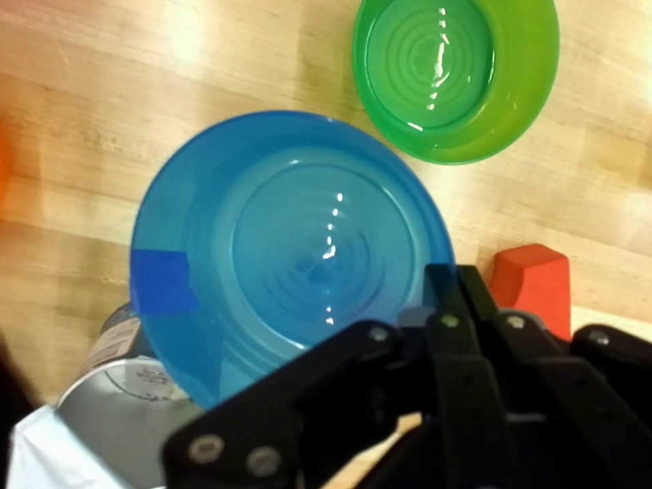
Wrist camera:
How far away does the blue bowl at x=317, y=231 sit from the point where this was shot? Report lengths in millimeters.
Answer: 200 millimeters
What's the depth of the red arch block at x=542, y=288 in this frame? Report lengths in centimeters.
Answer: 32.4 centimeters
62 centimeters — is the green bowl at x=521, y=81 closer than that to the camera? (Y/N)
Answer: Y
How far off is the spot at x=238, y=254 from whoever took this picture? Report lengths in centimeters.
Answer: 19.9 centimeters
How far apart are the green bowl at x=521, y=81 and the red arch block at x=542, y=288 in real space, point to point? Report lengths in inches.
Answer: 5.3 inches
